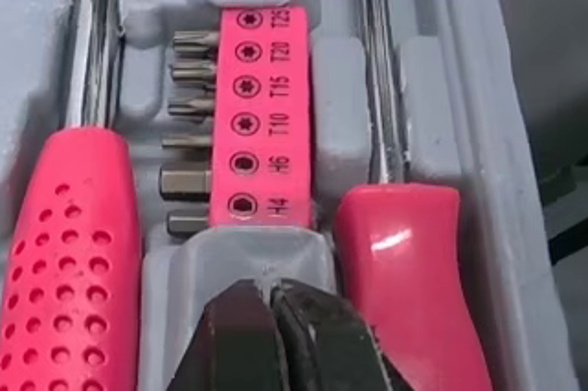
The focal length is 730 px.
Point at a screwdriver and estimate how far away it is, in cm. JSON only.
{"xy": [394, 223], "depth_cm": 11.1}
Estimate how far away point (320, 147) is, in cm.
12.4
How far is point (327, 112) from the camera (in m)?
0.126
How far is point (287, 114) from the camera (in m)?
0.124
